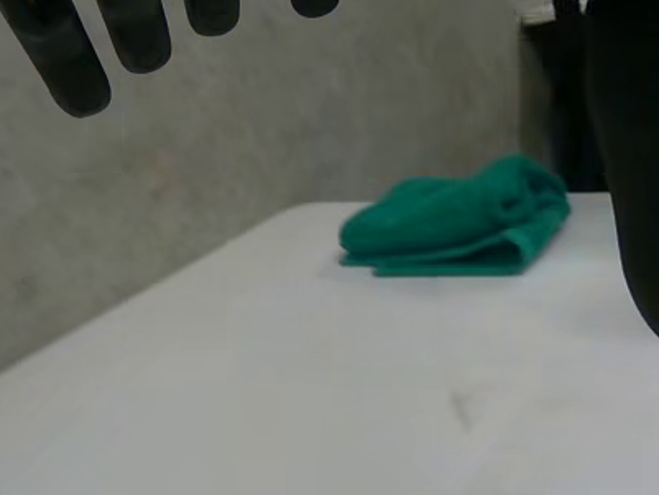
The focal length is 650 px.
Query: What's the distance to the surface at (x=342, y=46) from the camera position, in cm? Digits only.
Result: 112.5
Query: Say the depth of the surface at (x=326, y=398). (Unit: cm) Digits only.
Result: 47.7
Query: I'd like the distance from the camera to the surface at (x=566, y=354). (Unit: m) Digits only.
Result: 0.453
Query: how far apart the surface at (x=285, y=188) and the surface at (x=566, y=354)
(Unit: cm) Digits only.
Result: 64.3
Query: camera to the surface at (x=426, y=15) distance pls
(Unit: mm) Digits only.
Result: 1337
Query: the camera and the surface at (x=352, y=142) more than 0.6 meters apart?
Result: yes
